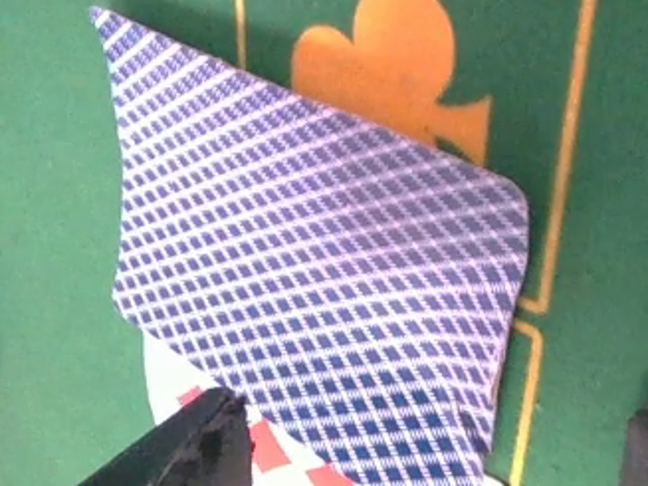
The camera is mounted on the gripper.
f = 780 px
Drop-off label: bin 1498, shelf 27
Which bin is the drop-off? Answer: Bin 1498
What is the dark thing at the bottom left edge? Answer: It looks like a finger of the gripper.
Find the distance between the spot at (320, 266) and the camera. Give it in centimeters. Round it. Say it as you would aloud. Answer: Eleven centimetres.
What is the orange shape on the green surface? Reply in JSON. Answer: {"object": "club symbol"}
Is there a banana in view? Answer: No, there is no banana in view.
